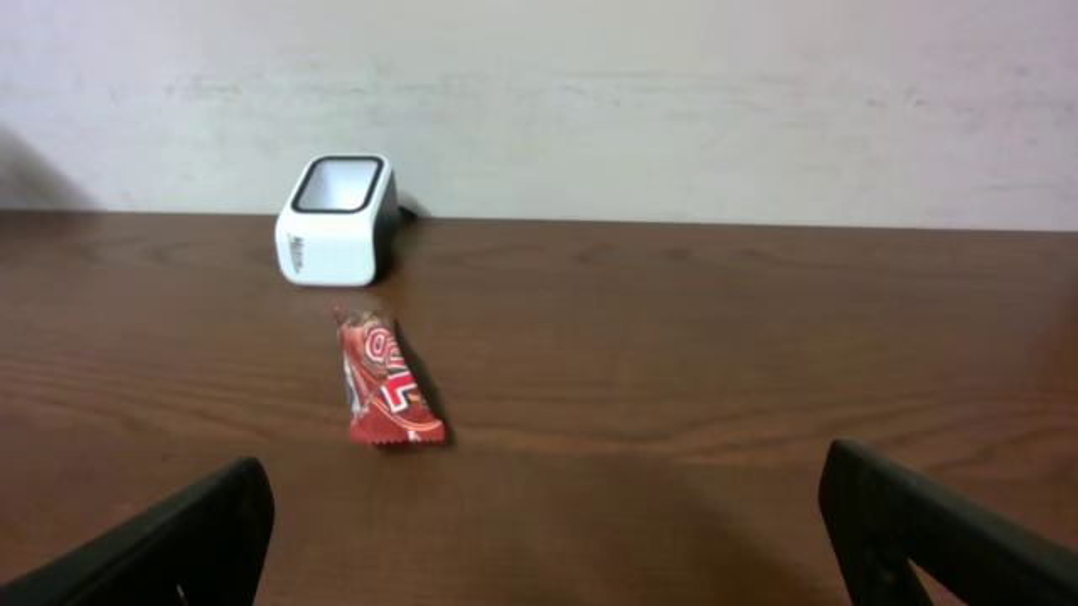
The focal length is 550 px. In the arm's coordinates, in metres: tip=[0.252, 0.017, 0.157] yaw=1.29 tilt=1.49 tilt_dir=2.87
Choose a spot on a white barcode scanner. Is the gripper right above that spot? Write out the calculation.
White barcode scanner: pixel (339, 219)
Spot straight below the gripper: below the picture
Offset right in the picture ~ -0.169 m
Offset up in the picture ~ 0.366 m
Picture right, in the arm's axes = (cos(yaw), sin(yaw)) = (cos(1.29), sin(1.29)) = (0.277, 0.961)
Picture up, in the arm's axes = (-sin(yaw), cos(yaw)) = (-0.961, 0.277)
Move = offset right * picture right + offset up * picture up = -0.169 * (0.277, 0.961) + 0.366 * (-0.961, 0.277) = (-0.399, -0.061) m
New position = tip + move = (0.252, 0.017) + (-0.399, -0.061) = (-0.147, -0.044) m
Length of the move = sqrt((-0.399)**2 + (-0.061)**2) = 0.404 m
Lined up (within 0.02 m)? 0.404 >= 0.02, so no
